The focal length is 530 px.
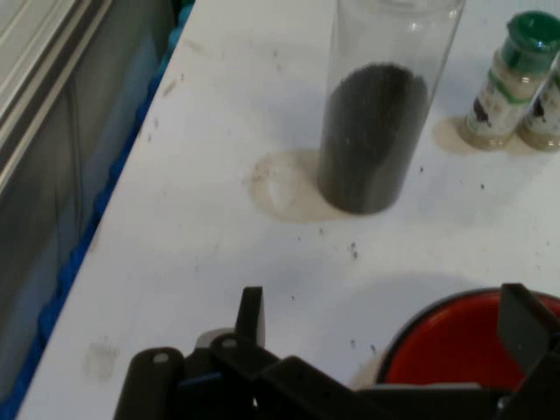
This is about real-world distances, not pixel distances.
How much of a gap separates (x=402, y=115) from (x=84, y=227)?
23.89 inches

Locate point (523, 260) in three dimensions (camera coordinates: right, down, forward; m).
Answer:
(0.167, 0.034, 0.366)

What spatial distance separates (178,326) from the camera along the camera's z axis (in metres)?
0.342

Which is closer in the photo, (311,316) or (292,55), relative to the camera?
(311,316)

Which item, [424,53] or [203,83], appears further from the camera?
[203,83]

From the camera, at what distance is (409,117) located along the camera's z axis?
31.1 cm

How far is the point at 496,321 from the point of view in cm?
29.4

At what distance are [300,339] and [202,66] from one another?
26.3cm

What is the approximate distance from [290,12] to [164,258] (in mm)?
280

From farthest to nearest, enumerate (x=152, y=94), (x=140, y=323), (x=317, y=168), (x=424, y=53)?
(x=152, y=94)
(x=317, y=168)
(x=140, y=323)
(x=424, y=53)

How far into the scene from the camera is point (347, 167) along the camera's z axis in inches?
13.79

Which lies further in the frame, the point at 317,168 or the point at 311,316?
the point at 317,168

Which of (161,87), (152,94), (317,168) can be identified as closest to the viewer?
(317,168)

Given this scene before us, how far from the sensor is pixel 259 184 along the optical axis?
403 millimetres

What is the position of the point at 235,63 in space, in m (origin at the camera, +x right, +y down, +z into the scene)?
(-0.040, -0.132, 0.475)

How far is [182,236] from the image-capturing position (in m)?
0.379

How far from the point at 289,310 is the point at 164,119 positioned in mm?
196

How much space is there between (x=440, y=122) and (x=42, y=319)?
523mm

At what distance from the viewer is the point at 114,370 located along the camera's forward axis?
327 mm

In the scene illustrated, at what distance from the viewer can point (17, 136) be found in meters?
0.476

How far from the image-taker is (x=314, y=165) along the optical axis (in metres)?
0.413

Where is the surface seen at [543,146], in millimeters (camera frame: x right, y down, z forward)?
(204, -50, 415)

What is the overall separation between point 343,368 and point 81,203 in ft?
1.853
